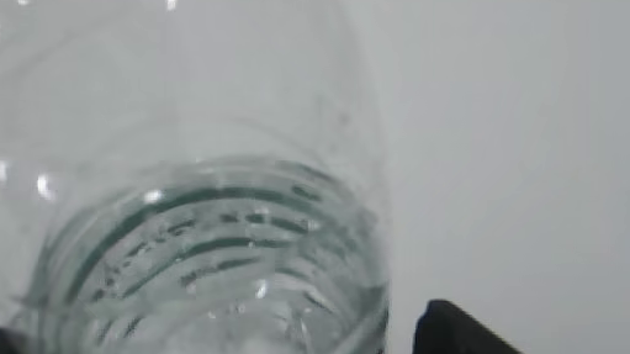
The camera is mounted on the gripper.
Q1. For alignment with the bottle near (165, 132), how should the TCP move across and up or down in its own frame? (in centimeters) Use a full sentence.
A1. To line the gripper up with the bottle near (165, 132) in its own frame, it should move 3.1 cm left and 2.5 cm down.

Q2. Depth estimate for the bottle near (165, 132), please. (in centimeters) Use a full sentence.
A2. From the viewpoint of this photo, the bottle near (165, 132) is 31.0 cm away.

